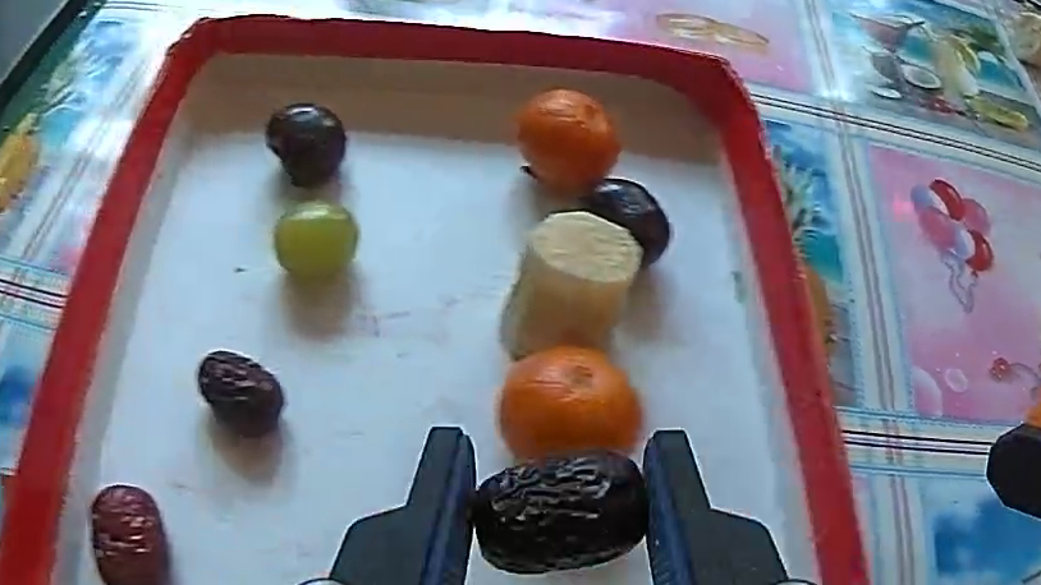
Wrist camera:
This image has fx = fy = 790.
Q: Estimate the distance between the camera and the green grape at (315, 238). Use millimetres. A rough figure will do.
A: 215
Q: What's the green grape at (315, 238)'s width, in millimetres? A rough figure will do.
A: 24
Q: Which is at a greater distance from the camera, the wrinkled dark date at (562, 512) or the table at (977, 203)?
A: table
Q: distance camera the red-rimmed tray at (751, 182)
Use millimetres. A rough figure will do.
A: 260
